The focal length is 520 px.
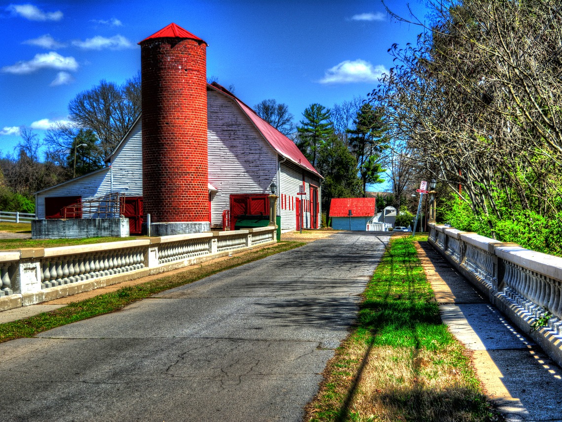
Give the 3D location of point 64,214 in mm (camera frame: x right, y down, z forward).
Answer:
(-14526, 265, 34815)

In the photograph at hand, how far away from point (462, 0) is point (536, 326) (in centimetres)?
762

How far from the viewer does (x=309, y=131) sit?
68.7 metres

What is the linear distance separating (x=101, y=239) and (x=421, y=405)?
24.4 meters

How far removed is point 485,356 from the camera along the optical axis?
5.27 metres

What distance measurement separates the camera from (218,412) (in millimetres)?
3955

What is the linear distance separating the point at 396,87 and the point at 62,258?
31.8 feet

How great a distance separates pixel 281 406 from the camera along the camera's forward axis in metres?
4.06

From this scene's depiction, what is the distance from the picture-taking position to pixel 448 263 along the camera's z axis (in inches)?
583

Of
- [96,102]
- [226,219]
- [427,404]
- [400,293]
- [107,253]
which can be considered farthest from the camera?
[96,102]

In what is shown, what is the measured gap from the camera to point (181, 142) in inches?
962

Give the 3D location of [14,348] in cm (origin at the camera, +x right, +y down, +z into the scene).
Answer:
(-309, 159, 600)

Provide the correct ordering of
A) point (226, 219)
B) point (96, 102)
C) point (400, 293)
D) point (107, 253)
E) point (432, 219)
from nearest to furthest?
point (400, 293) → point (107, 253) → point (432, 219) → point (226, 219) → point (96, 102)

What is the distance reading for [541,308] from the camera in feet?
18.7

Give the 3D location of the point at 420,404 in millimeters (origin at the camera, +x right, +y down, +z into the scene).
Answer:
(1039, 1446, 3936)

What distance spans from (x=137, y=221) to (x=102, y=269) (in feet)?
75.9

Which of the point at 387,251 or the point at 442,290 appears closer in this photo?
the point at 442,290

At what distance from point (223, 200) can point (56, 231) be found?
10347mm

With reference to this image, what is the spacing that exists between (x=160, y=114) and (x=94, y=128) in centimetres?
3751

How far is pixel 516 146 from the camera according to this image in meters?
10.3

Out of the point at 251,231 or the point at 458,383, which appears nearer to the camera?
the point at 458,383

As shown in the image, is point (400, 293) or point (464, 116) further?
point (464, 116)

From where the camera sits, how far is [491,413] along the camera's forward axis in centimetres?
377
